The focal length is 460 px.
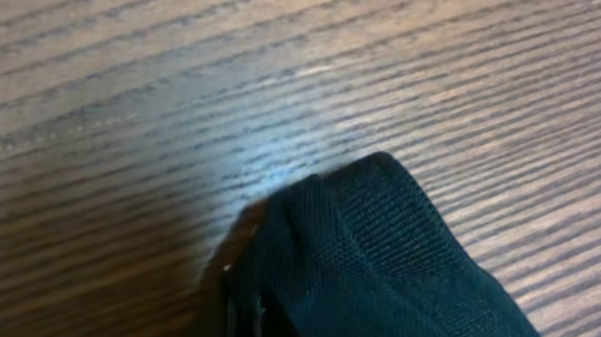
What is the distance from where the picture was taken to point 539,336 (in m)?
0.12

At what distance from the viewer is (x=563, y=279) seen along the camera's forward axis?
128 mm

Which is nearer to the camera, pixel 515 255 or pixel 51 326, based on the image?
pixel 51 326

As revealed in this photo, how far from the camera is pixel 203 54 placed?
0.11m

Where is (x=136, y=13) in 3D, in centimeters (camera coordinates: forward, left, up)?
(10.9, 4.1, 3.9)

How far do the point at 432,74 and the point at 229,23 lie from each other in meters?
0.06

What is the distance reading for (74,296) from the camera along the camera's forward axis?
9.6 centimetres

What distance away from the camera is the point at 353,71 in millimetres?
122

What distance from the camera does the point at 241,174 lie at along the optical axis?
0.11 m

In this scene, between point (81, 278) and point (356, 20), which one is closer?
point (81, 278)

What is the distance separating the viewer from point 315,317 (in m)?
0.11

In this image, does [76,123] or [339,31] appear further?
[339,31]

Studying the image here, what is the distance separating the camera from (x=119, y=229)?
101 millimetres

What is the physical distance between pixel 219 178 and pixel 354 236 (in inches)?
1.38

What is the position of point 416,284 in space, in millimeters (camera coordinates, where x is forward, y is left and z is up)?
(116, -28, -28)

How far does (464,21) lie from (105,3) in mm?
98

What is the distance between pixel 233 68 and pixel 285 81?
0.045 feet

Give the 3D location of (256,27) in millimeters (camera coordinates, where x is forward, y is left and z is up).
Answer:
(116, 12, 37)

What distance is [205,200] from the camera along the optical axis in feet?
0.35

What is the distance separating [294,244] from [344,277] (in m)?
0.01

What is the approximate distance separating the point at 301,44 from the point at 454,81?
4.4cm
